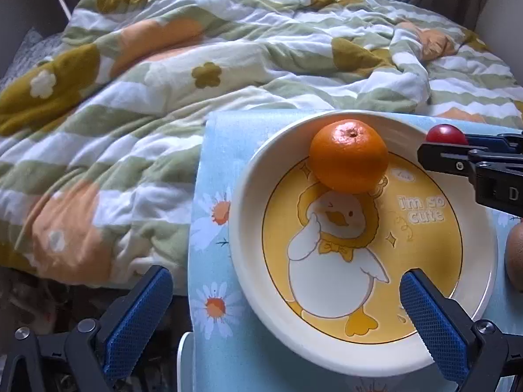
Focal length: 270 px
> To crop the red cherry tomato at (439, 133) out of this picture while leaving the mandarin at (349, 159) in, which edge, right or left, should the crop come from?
right
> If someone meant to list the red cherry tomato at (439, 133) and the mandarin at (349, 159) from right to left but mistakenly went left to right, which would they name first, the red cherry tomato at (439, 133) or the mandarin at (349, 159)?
the mandarin
